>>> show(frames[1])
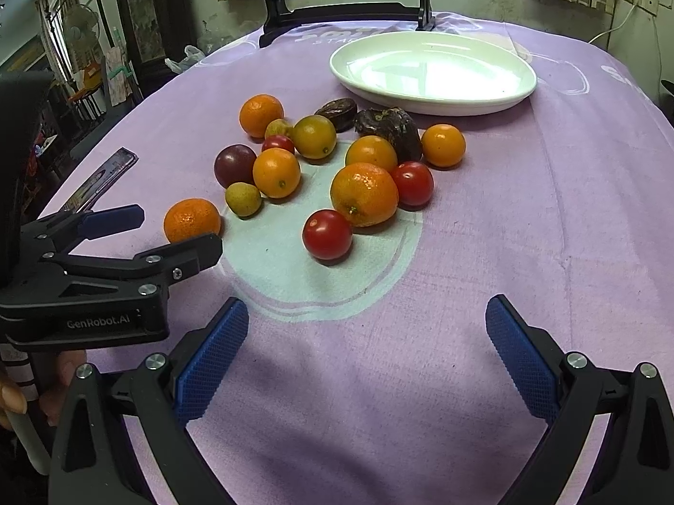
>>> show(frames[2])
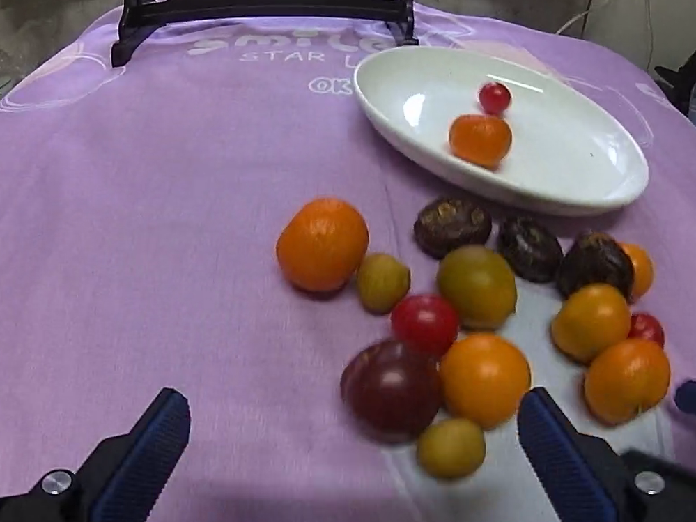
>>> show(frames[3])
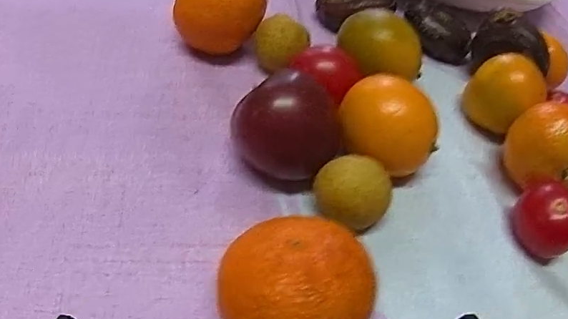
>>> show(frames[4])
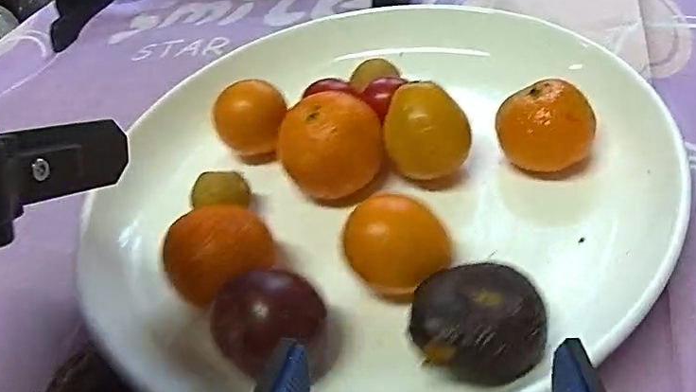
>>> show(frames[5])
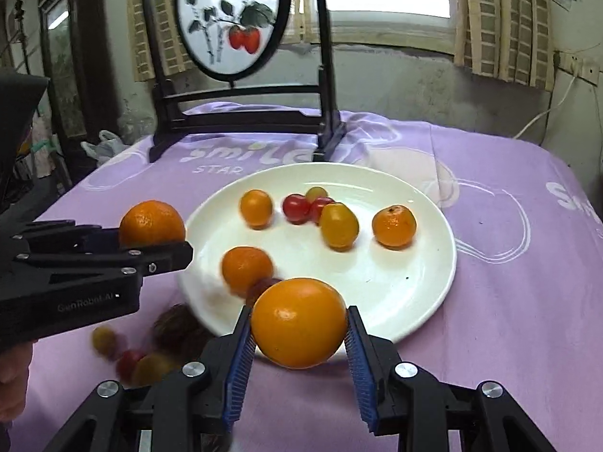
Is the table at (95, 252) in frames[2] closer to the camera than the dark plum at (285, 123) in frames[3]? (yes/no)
no
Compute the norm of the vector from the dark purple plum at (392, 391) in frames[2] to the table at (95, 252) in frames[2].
18.2 centimetres
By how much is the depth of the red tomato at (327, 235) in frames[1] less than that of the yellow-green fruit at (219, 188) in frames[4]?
6.7 centimetres
